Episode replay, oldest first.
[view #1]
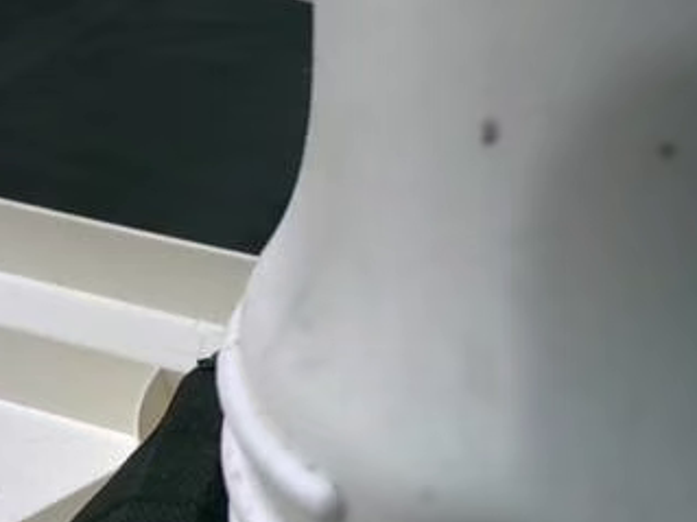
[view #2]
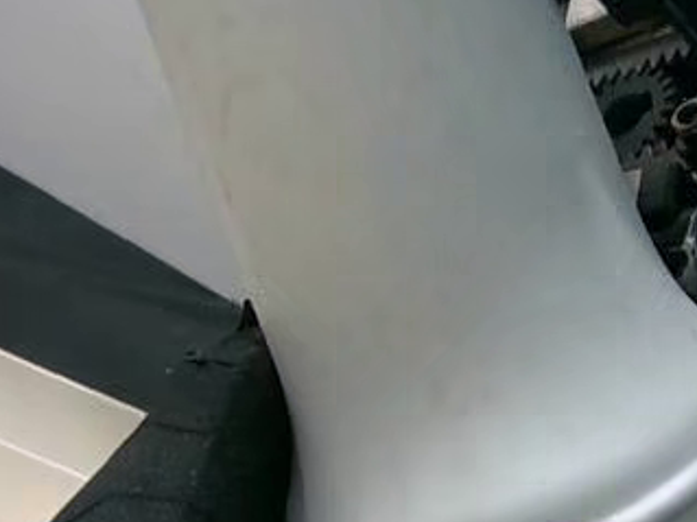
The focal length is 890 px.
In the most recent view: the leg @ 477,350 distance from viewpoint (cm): 7.5
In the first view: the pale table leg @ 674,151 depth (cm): 5.5
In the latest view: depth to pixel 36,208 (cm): 55.6
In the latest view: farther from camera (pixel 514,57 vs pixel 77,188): pixel 77,188
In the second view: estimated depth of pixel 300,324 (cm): 8.1
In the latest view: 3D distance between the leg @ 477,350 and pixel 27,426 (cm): 26.5
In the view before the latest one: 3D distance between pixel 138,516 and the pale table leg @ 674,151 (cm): 4.8
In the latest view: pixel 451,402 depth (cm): 7.5
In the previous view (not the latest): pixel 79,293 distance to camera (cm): 30.1
